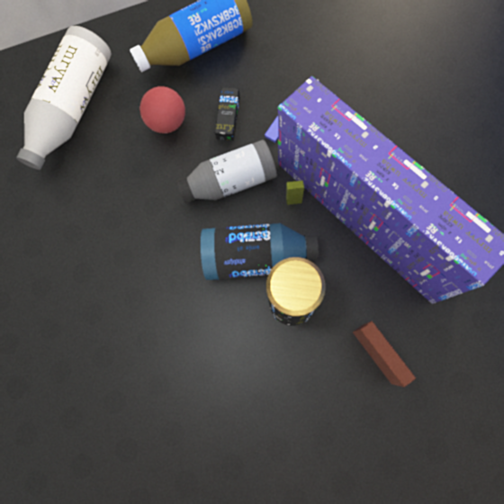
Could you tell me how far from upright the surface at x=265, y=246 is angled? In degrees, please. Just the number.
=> 85
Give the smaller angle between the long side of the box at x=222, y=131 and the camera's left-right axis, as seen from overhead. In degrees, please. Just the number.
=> 83
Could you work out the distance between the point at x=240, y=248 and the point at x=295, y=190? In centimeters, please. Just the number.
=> 9.6
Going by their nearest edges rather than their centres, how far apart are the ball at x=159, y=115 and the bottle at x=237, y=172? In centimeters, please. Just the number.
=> 6.4
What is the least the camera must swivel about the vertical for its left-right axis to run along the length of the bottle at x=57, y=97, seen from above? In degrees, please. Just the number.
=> 70
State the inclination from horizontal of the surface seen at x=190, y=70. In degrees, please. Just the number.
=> 0
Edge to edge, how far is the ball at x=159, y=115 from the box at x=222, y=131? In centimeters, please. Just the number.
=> 4.2
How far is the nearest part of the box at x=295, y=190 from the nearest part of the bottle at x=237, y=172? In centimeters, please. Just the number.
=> 2.4
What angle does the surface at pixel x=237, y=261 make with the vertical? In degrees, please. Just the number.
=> 56
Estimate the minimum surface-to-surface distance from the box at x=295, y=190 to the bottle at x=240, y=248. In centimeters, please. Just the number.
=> 3.6
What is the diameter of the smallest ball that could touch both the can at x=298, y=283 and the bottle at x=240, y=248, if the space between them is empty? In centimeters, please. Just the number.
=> 0.5
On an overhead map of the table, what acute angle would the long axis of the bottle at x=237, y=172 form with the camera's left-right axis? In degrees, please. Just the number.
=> 21
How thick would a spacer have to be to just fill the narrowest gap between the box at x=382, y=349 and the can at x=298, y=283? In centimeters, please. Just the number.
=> 5.1
